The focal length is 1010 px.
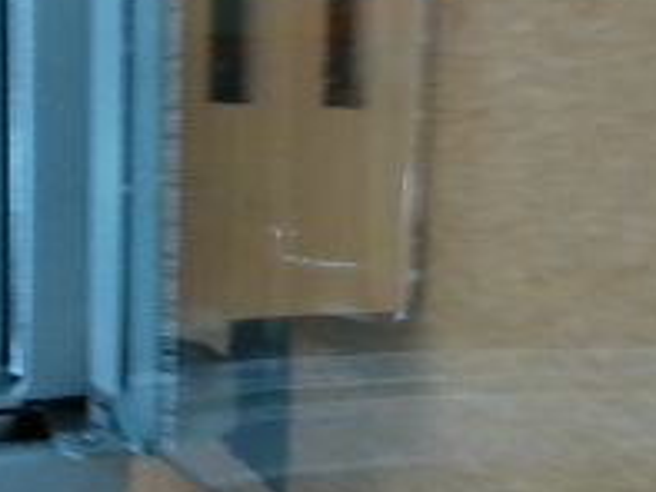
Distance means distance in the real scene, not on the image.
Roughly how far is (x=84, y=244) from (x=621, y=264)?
97 millimetres

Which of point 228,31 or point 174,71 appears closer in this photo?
point 174,71

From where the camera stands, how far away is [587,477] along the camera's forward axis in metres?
0.175

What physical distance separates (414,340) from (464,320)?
0.021m

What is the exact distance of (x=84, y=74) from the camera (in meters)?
0.188

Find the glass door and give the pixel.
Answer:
(604, 224)

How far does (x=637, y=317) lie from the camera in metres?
0.162

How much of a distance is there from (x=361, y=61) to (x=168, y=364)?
0.244 feet

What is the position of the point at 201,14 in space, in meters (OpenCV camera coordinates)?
(-0.024, -0.045, 0.194)

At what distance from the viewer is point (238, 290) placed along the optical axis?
0.206m

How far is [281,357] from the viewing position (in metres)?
0.263

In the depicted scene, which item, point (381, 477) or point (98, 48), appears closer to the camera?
point (98, 48)

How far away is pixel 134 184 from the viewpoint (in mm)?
180

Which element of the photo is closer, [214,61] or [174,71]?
[174,71]

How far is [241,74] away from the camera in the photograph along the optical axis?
19.9cm

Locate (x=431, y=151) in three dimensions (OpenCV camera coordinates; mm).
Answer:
(22, -20, 215)

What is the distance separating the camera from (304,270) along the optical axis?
212mm

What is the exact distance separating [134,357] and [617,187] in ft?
0.290
